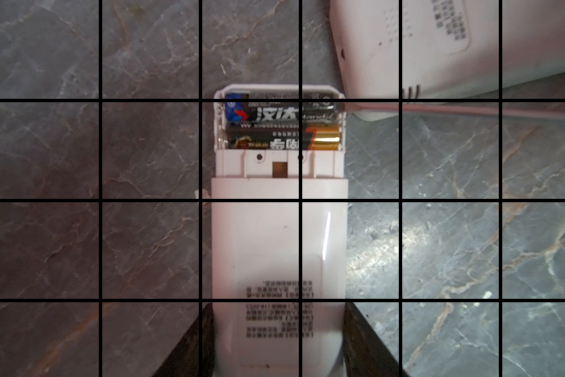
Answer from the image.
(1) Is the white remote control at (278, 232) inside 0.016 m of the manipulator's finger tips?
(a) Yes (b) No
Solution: (b)
